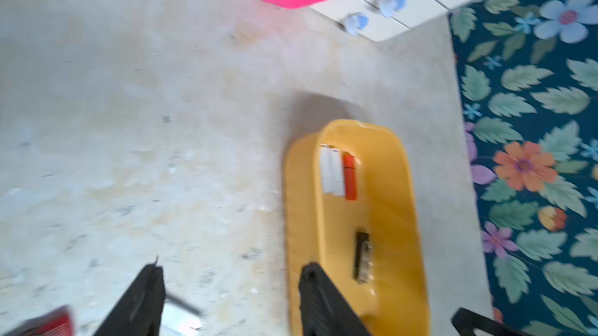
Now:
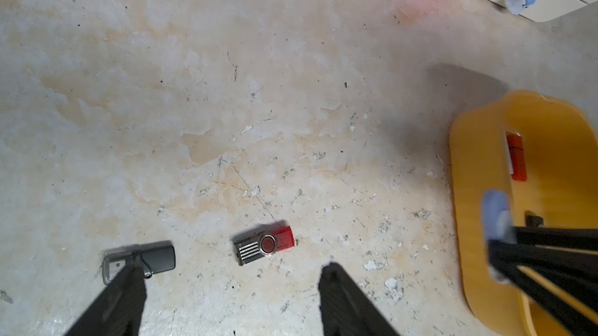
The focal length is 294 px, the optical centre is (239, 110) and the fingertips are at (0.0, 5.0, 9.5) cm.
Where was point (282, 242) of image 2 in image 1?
out of view
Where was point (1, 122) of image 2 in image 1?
out of view
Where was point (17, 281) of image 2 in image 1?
out of view
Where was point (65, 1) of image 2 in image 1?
out of view
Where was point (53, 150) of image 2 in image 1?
out of view
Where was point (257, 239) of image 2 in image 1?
out of view
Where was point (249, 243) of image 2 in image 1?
out of view
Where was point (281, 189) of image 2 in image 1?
[63, 265]
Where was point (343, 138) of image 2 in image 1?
[160, 183]
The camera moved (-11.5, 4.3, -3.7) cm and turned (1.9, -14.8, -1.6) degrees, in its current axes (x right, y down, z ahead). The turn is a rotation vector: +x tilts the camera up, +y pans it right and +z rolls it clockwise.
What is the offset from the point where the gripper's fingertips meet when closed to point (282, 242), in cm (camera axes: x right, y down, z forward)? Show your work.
Match in image 1: out of view, so can't triangulate
Depth ≈ 26.3 cm
Right of the camera ≈ 3.9 cm
Down from the camera ≈ 11.1 cm
From the fingertips = (right, down, depth) - fingertips = (3.9, 11.1, 26.3) - (0.0, 5.0, 9.5) = (3.9, 6.1, 16.8) cm
Between the fingers? no
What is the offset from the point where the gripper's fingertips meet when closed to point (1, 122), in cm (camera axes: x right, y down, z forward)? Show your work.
Match in image 1: out of view, so can't triangulate
Depth ≈ 22.7 cm
Right of the camera = (x - centre x) * depth / focal length = (1 - 239) * 22.7 / 294 = -18.4 cm
Down from the camera = (y - centre y) * depth / focal length = (122 - 110) * 22.7 / 294 = 0.9 cm
From the fingertips = (right, down, depth) - fingertips = (-18.4, 0.9, 22.7) - (0.0, 5.0, 9.5) = (-18.4, -4.1, 13.2) cm
Between the fingers? no
